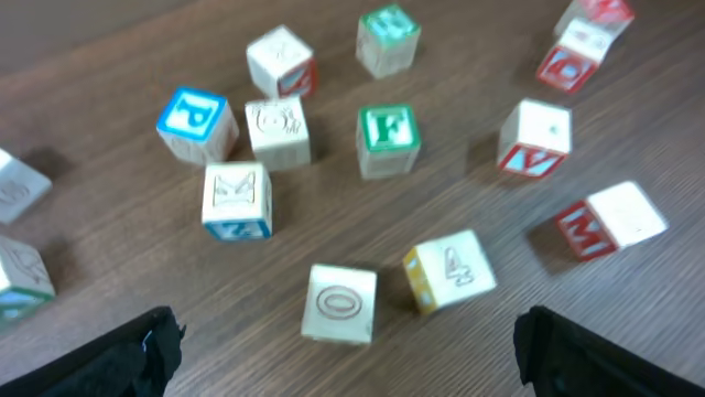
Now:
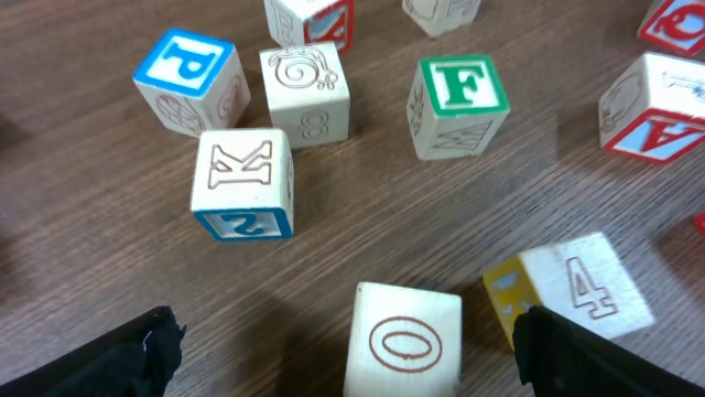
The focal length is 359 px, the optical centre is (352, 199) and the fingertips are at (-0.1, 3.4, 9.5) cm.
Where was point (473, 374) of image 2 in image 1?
[392, 325]
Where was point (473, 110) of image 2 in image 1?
[394, 147]
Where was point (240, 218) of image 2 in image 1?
[235, 225]
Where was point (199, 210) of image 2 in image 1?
[207, 221]
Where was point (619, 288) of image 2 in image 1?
[477, 265]
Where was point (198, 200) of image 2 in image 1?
[206, 214]
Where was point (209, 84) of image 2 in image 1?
[210, 131]
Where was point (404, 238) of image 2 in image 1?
[350, 236]
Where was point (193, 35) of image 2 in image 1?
[196, 92]
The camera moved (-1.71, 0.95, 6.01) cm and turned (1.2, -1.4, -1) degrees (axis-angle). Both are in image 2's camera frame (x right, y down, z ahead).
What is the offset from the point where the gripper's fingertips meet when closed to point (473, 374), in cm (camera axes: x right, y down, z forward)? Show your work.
Same point in image 1: (392, 325)
Lens distortion: small
With the camera's turn undone = (392, 325) rotated by (-1.2, 1.4, 1) degrees = (399, 335)
Disparity in x = 399 − 473 = -74 px
Pixels from centre = 399 − 352 = 47 px
Depth = (focal length × move right − pixels from centre × move ahead) ÷ disparity = (359 × (-1.71) − 47 × 6.01) ÷ (-74) = (-613.89 − 282.47) ÷ (-74) = -896.36 ÷ (-74) = 12.1 cm
Right of the camera = (x − centre x) × depth ÷ focal length = (473 − 352) × 12.1 ÷ 359 = 4.1 cm
Down from the camera = (y − centre y) × depth ÷ focal length = (374 − 199) × 12.1 ÷ 359 = 5.9 cm
Offset = (right, down, depth) − fingertips = (4.1, 5.9, 12.1) − (-0.1, 3.4, 9.5) = (4.2, 2.5, 2.6) cm
If I closed now, would that point be between the fingertips? no
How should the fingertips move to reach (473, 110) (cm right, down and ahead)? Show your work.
Same point in image 1: (394, 147)
Lens distortion: small
With the camera's turn undone = (394, 147) rotated by (-1.2, 1.4, 1) degrees = (404, 155)
Disparity in x = 404 − 473 = -69 px
Pixels from centre = 404 − 352 = 52 px
Depth = (focal length × move right − pixels from centre × move ahead) ÷ disparity = (359 × (-1.71) − 52 × 6.01) ÷ (-69) = (-613.89 − 312.52) ÷ (-69) = -926.41 ÷ (-69) = 13.4 cm
Right of the camera = (x − centre x) × depth ÷ focal length = (473 − 352) × 13.4 ÷ 359 = 4.5 cm
Down from the camera = (y − centre y) × depth ÷ focal length = (110 − 199) × 13.4 ÷ 359 = -3.3 cm
Offset = (right, down, depth) − fingertips = (4.5, -3.3, 13.4) − (-0.1, 3.4, 9.5) = (4.6, -6.7, 3.9) cm
If I closed now, would that point be between the fingertips? no
